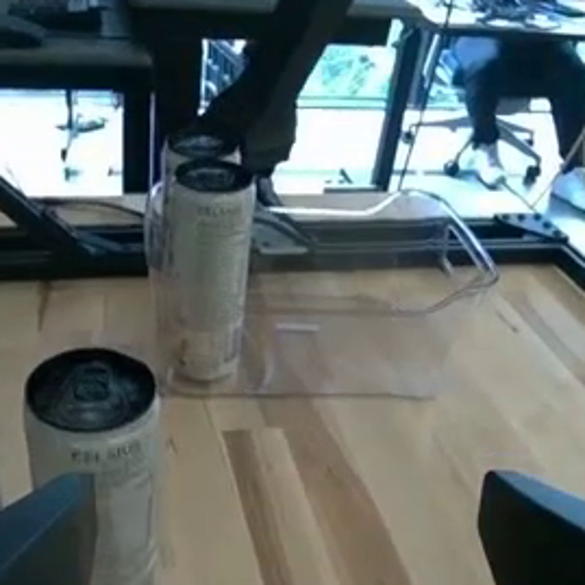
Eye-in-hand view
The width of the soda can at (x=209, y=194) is 5 centimetres.
